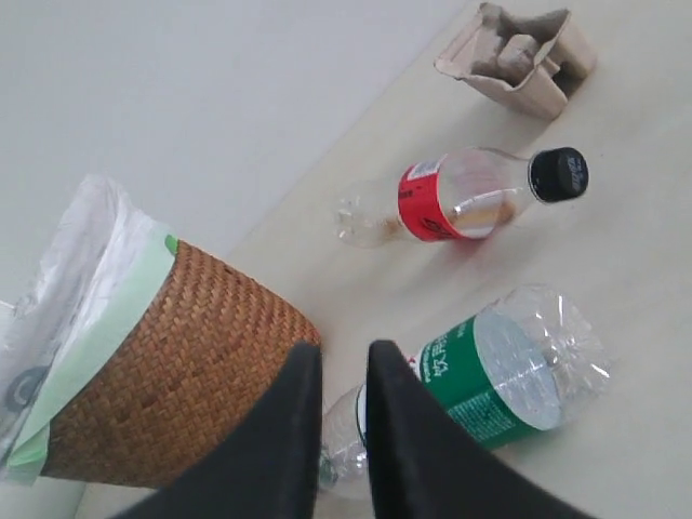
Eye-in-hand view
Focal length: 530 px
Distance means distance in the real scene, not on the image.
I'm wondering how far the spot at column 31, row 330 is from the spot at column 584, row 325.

Approximately 333 millimeters

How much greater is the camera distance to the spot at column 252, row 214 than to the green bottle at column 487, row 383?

Approximately 607 millimeters

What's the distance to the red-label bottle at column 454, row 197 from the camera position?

Approximately 360 millimeters

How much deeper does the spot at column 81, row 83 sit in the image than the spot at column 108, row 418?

Approximately 307 millimeters

